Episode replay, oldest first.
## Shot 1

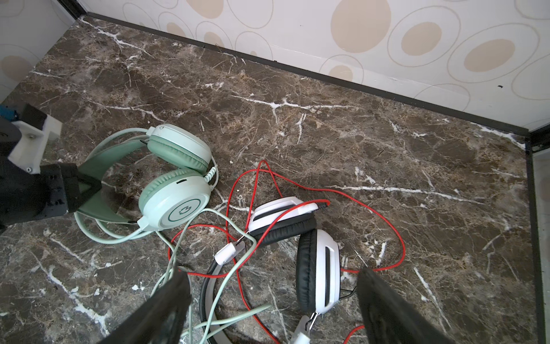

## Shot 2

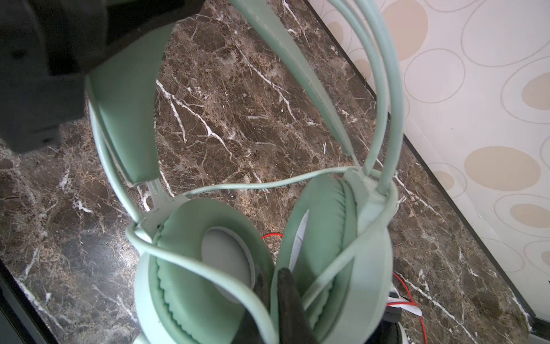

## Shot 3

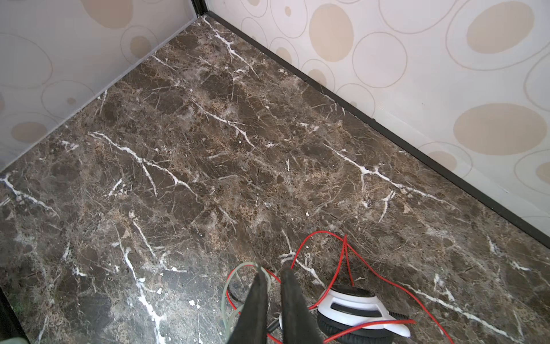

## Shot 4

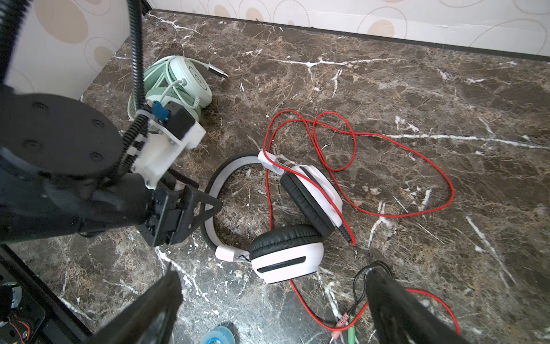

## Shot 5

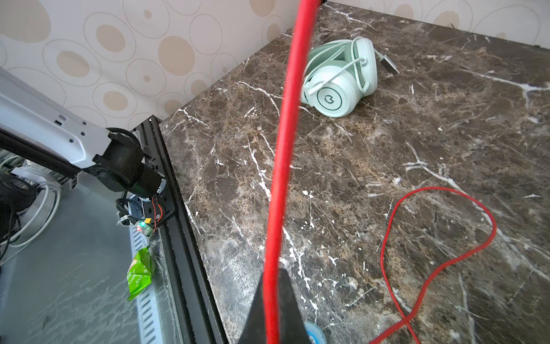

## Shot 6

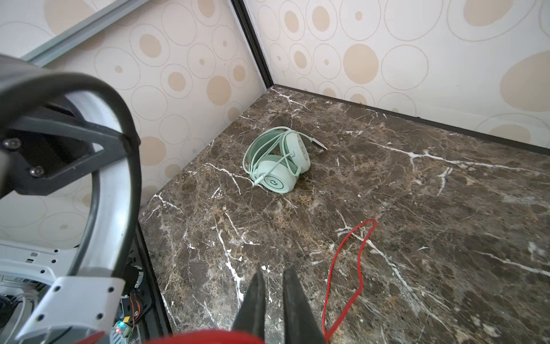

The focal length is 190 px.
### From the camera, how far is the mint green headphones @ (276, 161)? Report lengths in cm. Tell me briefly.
The camera is 43.1 centimeters from the mint green headphones @ (276, 161).

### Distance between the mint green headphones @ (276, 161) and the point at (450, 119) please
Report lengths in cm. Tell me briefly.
Just about 42.2 centimeters.

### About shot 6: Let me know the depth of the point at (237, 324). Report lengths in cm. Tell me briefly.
The camera is 6.2 centimeters from the point at (237, 324).

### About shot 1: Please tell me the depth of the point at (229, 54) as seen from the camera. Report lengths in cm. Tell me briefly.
That's 47.2 centimeters.

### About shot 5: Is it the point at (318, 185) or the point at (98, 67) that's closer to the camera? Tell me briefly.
The point at (318, 185) is closer to the camera.

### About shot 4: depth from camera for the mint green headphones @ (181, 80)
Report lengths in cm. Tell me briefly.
35.3 centimeters from the camera.

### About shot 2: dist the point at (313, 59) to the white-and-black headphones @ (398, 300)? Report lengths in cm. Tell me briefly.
It comes to 46.3 centimeters.

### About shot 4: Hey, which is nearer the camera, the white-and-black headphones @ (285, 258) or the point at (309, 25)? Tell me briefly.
The nearer one is the white-and-black headphones @ (285, 258).

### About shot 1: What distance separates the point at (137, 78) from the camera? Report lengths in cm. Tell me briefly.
Estimated at 45.6 centimeters.

